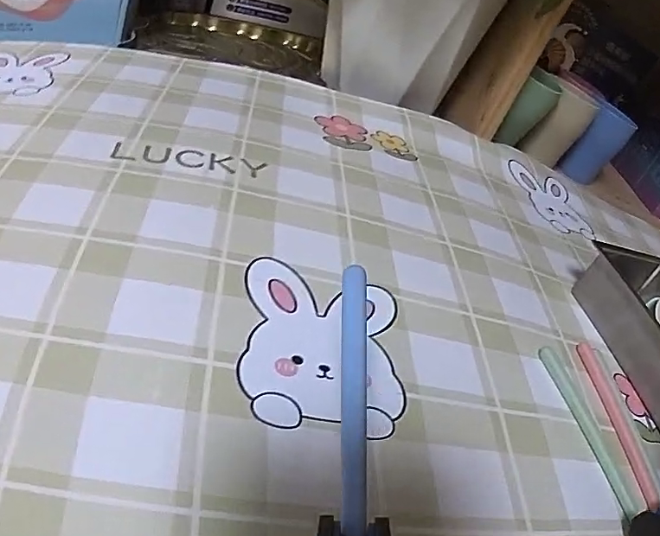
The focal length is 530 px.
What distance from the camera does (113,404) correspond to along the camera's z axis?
0.171 metres

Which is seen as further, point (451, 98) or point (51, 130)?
point (451, 98)

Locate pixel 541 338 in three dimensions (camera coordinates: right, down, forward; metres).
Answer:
(0.121, 0.036, 0.285)

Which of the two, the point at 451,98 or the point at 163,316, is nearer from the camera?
the point at 163,316

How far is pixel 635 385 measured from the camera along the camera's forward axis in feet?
0.934

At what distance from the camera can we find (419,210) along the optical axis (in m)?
0.345

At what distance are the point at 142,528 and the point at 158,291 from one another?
104 mm

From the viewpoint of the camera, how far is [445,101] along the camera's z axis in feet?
1.802

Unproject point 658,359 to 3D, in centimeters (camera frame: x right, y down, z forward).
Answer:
(19.3, 4.4, 26.8)

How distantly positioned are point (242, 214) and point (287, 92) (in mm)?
193

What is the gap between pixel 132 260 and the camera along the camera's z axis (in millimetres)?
227

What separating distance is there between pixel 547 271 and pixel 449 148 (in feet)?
0.497

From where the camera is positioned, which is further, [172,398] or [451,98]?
[451,98]

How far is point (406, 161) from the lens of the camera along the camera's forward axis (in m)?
0.397

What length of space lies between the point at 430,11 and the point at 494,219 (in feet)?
0.638

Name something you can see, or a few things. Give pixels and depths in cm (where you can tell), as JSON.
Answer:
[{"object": "bench", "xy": [8, 424], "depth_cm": 15.1}, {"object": "blue chopstick", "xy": [352, 373]}]

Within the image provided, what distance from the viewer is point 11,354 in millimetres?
172

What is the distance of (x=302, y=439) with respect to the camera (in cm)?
18.5
